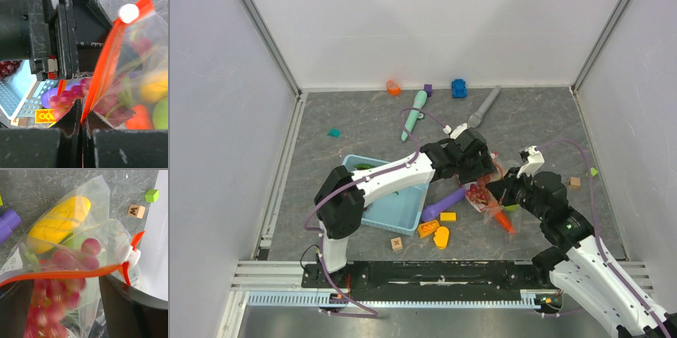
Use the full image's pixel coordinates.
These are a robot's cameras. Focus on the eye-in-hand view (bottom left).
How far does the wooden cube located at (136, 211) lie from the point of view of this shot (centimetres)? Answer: 38.4 centimetres, roughly.
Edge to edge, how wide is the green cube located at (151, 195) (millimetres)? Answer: I'd put it at 38 millimetres.
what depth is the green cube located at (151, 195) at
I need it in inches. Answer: It's about 16.2 inches away.
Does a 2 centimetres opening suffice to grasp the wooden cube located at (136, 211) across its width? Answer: No
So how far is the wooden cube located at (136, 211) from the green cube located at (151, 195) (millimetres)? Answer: About 80 millimetres apart.
